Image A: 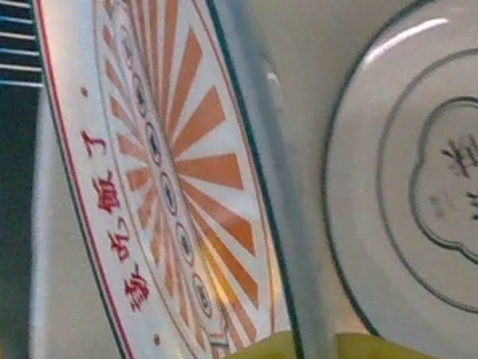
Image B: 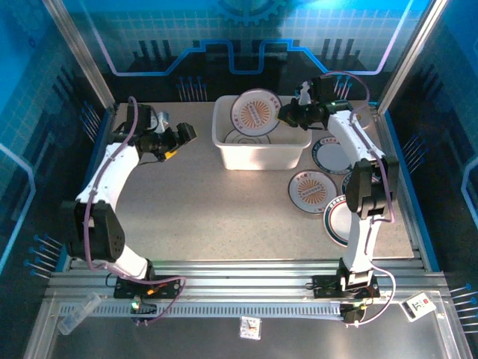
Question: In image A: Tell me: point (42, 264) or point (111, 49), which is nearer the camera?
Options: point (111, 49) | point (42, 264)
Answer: point (111, 49)

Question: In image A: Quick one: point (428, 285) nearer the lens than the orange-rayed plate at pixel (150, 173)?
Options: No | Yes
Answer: No

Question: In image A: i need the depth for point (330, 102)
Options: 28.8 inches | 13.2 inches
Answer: 13.2 inches

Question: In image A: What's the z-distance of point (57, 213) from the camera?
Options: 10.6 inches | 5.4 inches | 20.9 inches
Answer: 10.6 inches

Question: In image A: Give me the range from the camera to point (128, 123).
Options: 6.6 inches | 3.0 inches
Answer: 6.6 inches

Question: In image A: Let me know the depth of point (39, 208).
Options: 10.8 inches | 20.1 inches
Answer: 10.8 inches

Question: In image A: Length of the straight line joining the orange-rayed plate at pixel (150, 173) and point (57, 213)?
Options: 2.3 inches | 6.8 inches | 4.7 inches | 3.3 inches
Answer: 4.7 inches

